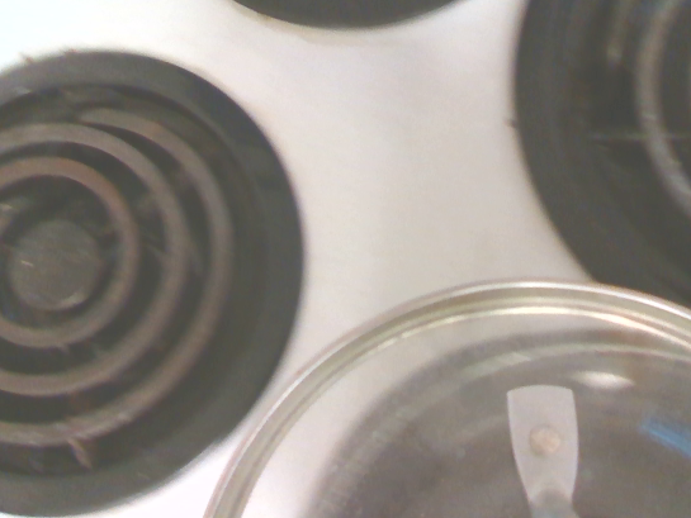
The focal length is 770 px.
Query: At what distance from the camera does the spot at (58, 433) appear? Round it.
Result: around 29 centimeters
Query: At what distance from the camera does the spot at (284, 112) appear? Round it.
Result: around 33 centimeters
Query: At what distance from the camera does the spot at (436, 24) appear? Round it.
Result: around 33 centimeters
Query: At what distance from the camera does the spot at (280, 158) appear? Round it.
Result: around 32 centimeters
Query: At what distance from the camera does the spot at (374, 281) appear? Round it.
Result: around 31 centimeters
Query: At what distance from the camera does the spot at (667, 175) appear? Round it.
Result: around 30 centimeters
